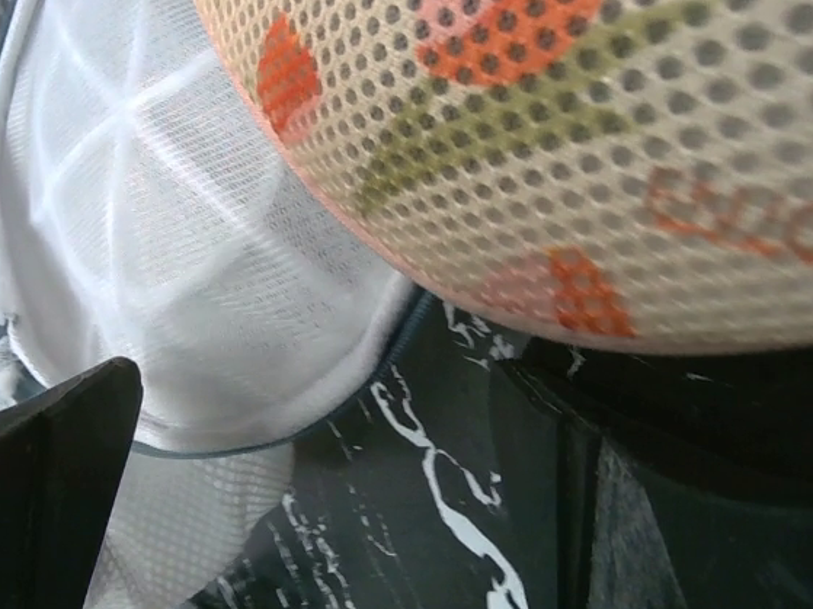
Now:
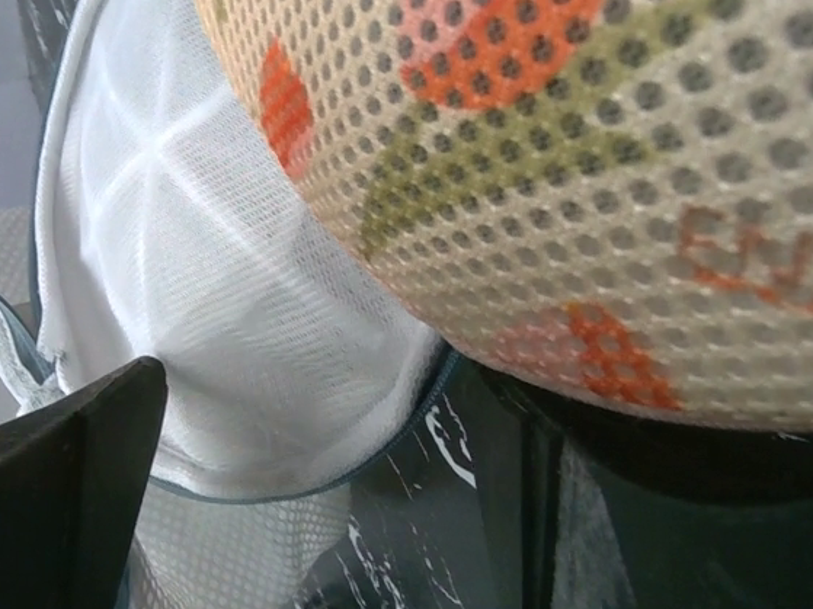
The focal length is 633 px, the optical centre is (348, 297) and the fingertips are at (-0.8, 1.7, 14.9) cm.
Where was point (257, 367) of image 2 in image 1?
[227, 325]
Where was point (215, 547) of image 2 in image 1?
[163, 507]
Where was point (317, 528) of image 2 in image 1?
[261, 490]
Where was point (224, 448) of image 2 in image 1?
[187, 405]
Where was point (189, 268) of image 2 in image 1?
[162, 230]
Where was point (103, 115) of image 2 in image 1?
[64, 78]
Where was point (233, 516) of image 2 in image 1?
[182, 475]
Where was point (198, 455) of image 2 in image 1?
[160, 414]
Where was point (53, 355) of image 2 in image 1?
[4, 318]
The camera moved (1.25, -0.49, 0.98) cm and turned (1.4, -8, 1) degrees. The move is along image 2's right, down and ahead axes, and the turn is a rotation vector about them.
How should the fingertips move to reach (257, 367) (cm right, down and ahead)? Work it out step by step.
In image 1: (227, 325)
Lens distortion: small
With the camera's turn undone = (227, 325) rotated by (-1.4, 8, -1) degrees = (317, 341)
Parallax in x = 317 - 257 = 60 px
Pixels from centre = 317 - 348 = -31 px
Depth = (focal length * move right - pixels from centre * move ahead) / parallax = (633 * 1.25 - (-31) * 0.98) / 60 = (791.25 - (-30.38)) / 60 = 821.63 / 60 = 13.7 cm
Right of the camera = (x - centre x) * depth / focal length = (257 - 348) * 13.7 / 633 = -2.0 cm
Down from the camera = (y - centre y) * depth / focal length = (367 - 297) * 13.7 / 633 = 1.5 cm
From the fingertips = (right, down, depth) - fingertips = (-2.0, 1.5, 13.7) - (-0.8, 1.7, 14.9) = (-1.2, -0.2, -1.2) cm
Between the fingers? maybe
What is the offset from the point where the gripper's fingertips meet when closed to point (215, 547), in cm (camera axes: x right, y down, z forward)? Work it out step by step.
In image 1: (163, 507)
Lens distortion: small
With the camera's turn undone = (163, 507) rotated by (-1.4, 8, -1) degrees = (258, 520)
Parallax in x = 258 - 215 = 43 px
Pixels from centre = 258 - 348 = -90 px
Depth = (focal length * move right - pixels from centre * move ahead) / parallax = (633 * 1.25 - (-90) * 0.98) / 43 = (791.25 - (-88.2)) / 43 = 879.45 / 43 = 20.5 cm
Right of the camera = (x - centre x) * depth / focal length = (215 - 348) * 20.5 / 633 = -4.3 cm
Down from the camera = (y - centre y) * depth / focal length = (547 - 297) * 20.5 / 633 = 8.1 cm
From the fingertips = (right, down, depth) - fingertips = (-4.3, 8.1, 20.5) - (-0.8, 1.7, 14.9) = (-3.5, 6.4, 5.6) cm
Between the fingers? no
